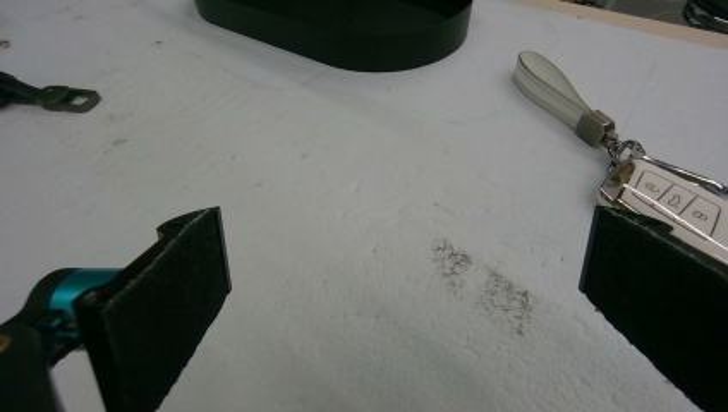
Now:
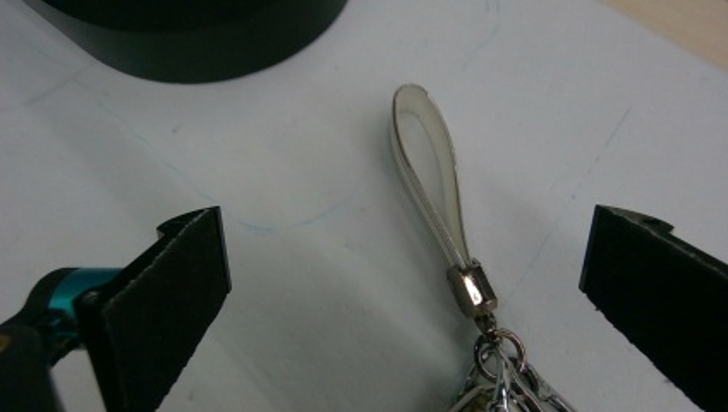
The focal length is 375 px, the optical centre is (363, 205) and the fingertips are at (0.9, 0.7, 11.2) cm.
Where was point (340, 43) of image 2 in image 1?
[471, 50]
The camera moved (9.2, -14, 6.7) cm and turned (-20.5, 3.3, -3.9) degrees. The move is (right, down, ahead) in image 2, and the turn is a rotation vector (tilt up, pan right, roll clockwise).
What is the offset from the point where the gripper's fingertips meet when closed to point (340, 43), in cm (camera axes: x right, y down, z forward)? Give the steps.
In image 1: (471, 50)
Lens distortion: small
Corrected for the turn = (471, 50) rotated by (20.5, -3.3, 3.9) degrees = (490, -129)
Disparity in y = -129 − 43 = -172 px
Pixels from centre = -129 − 205 = -334 px
Depth = (focal length × move down − pixels from centre × move ahead) ÷ disparity = (375 × (-14) − (-334) × 6.7) ÷ (-172) = (-5250 − (-2237.8)) ÷ (-172) = -3012.2 ÷ (-172) = 17.5 cm
Right of the camera = (x − centre x) × depth ÷ focal length = (340 − 363) × 17.5 ÷ 375 = -1.1 cm
Down from the camera = (y − centre y) × depth ÷ focal length = (43 − 205) × 17.5 ÷ 375 = -7.6 cm
Offset = (right, down, depth) − fingertips = (-1.1, -7.6, 17.5) − (0.9, 0.7, 11.2) = (-2.0, -8.3, 6.3) cm
Would closing now pinch that exact spot? no
